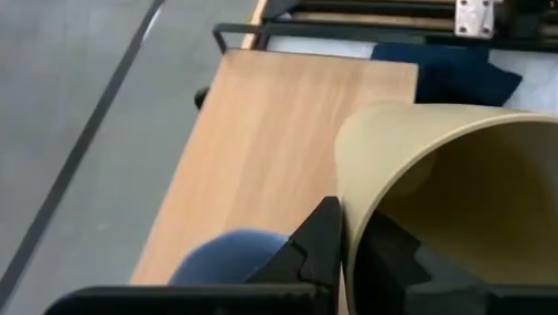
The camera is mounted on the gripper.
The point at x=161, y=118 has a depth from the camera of 1.726 m.
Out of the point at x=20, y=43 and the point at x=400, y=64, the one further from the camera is the point at x=20, y=43.
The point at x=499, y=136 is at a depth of 0.124 m.
